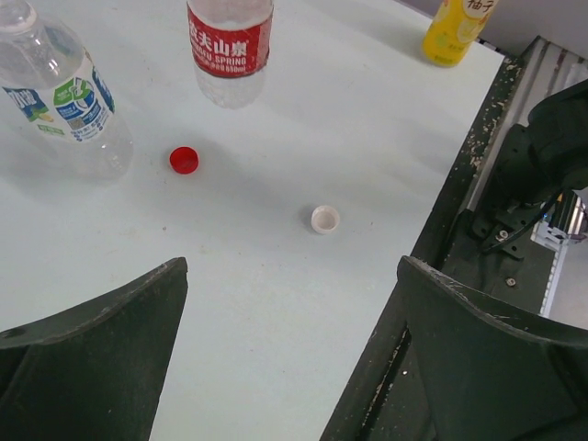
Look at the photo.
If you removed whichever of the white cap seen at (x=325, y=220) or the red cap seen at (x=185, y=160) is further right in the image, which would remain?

the red cap

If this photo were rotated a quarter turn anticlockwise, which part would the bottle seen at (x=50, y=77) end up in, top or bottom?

bottom

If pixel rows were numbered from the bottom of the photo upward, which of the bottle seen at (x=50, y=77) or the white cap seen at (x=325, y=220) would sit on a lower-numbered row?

the white cap

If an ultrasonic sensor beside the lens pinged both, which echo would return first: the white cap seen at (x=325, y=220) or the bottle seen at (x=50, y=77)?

the bottle

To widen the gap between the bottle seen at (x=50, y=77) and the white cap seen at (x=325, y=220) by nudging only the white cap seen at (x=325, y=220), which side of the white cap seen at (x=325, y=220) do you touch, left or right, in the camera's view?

left

